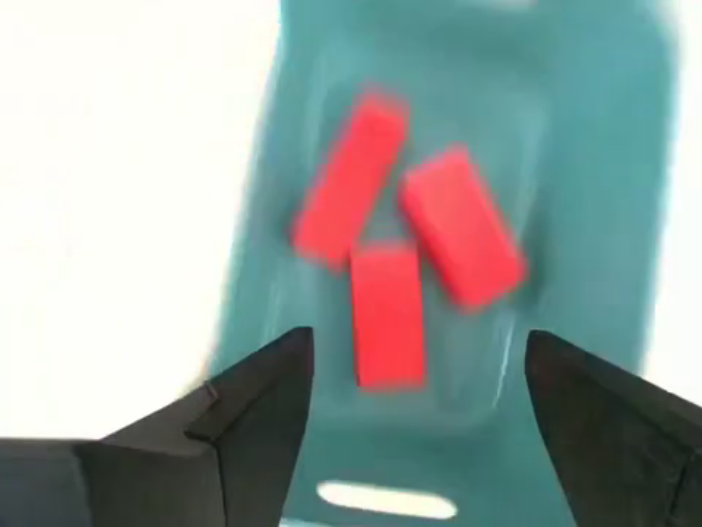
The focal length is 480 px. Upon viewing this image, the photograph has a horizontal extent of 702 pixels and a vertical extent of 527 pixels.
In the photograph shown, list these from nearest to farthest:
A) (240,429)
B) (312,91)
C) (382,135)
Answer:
(240,429), (382,135), (312,91)

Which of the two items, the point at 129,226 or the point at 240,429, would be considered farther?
the point at 129,226

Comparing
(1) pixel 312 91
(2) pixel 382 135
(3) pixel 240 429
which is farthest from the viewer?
(1) pixel 312 91

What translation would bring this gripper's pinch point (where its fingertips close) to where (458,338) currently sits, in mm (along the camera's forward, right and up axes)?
(114, 35, -16)

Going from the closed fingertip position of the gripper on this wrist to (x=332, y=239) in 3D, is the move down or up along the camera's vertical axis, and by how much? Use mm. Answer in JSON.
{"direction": "up", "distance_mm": 30}

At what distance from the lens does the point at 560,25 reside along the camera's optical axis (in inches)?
7.77

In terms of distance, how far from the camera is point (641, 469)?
0.063 metres

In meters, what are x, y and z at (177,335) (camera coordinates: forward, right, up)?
(0.213, -0.076, -0.032)

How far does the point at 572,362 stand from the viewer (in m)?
0.083

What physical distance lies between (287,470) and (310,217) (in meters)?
0.122

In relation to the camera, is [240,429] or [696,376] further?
[696,376]

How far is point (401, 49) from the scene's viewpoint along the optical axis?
225mm

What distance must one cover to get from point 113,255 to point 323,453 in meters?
0.129

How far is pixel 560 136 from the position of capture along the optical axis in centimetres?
22.2

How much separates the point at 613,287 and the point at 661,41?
3.68 inches

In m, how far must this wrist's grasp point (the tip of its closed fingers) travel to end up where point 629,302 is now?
0.107

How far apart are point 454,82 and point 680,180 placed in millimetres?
129

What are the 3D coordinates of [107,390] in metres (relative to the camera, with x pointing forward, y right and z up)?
(0.210, -0.106, -0.055)

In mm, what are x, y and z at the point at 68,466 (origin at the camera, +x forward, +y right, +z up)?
(36, -21, -15)

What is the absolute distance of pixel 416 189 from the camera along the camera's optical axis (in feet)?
0.645

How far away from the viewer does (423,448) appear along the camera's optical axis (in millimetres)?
219

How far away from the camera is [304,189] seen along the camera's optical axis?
21.9 cm

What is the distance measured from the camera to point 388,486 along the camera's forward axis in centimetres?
21.6

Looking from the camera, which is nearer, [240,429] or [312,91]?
[240,429]

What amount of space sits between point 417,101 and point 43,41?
0.555ft

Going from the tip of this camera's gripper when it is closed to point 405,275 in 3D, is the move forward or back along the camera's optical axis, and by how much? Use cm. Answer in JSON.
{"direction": "forward", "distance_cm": 9.5}
